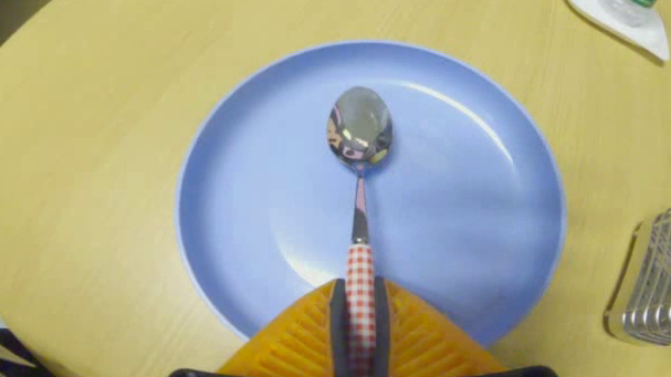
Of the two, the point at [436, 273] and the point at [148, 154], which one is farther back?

Measured from the camera, the farther of the point at [436, 273] and the point at [148, 154] is the point at [148, 154].

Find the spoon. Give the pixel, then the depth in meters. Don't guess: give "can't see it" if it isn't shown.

[359, 171], 0.20 m

